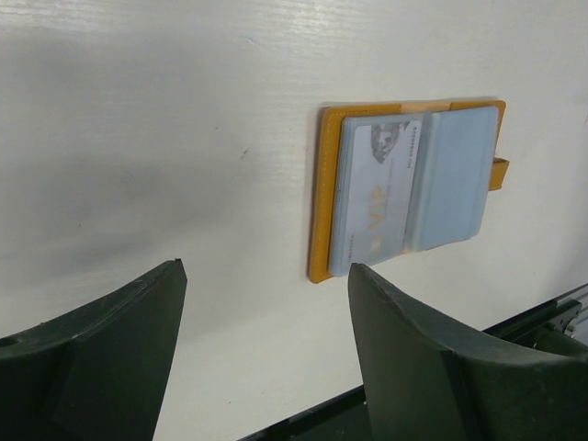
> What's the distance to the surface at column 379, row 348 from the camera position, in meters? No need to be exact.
around 0.10m
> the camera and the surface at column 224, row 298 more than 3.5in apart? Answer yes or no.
yes
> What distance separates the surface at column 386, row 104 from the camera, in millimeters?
around 231mm
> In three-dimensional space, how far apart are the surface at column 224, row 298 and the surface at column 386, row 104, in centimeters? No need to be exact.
around 14cm
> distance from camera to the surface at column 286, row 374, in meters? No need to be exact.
around 0.27m
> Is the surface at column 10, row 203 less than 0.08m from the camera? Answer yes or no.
no
